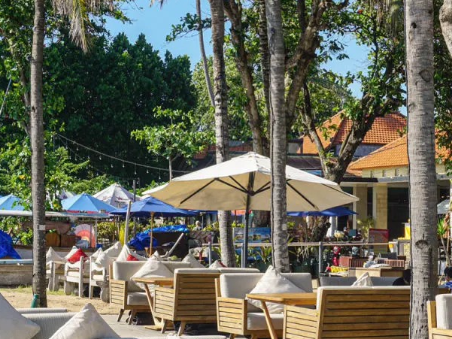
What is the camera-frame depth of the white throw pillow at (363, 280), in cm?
935.9
